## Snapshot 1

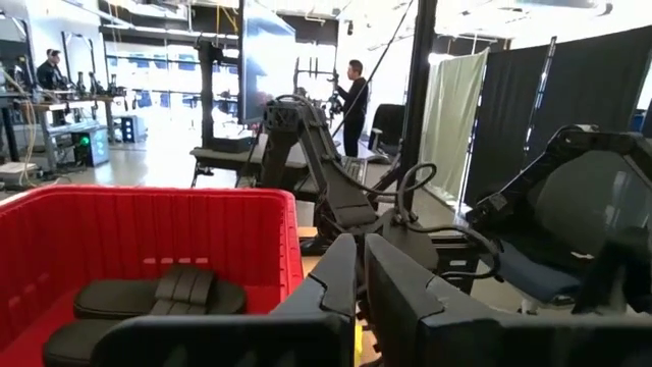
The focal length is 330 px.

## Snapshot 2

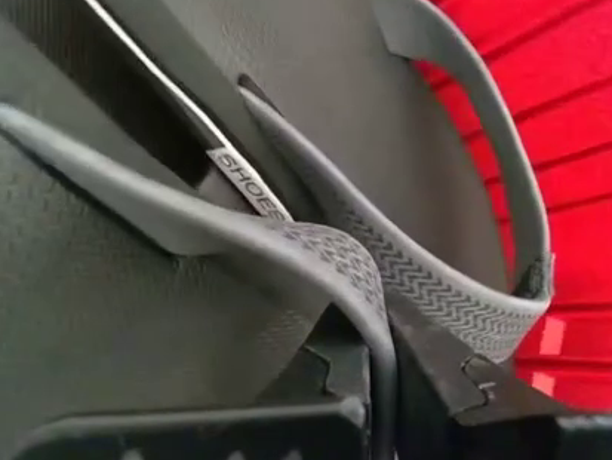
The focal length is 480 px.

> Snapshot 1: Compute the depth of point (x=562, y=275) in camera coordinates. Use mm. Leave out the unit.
1436
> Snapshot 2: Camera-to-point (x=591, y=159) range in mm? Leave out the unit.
197
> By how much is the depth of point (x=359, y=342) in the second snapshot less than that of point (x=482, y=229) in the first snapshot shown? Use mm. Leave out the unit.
834
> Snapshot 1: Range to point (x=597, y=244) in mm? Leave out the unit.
1523
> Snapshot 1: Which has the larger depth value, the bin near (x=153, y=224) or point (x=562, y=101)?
point (x=562, y=101)
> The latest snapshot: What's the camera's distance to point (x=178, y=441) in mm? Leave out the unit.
36
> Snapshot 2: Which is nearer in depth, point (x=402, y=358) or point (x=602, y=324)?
point (x=402, y=358)
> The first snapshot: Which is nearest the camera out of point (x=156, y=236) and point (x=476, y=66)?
point (x=156, y=236)
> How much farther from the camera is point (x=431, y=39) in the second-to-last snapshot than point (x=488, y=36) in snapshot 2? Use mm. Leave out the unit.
521
